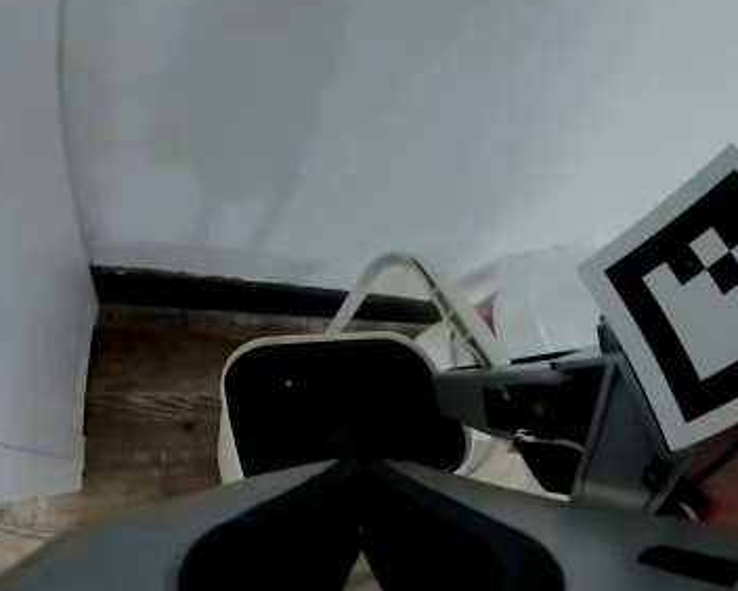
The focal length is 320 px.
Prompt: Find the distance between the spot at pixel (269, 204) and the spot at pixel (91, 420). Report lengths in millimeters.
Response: 364 millimeters

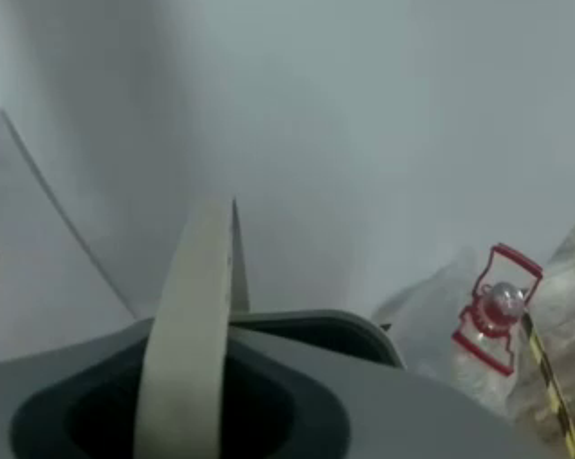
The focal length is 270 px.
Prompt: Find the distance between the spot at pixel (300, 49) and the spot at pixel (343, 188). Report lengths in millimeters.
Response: 196 millimeters

